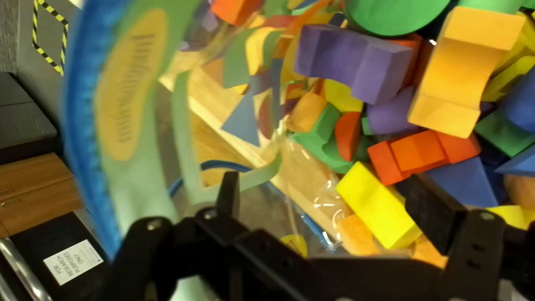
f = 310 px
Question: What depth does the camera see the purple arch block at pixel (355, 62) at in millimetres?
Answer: roughly 232 mm

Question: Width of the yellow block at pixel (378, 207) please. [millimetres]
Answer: roughly 40 mm

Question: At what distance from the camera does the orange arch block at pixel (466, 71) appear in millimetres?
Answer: roughly 202 mm

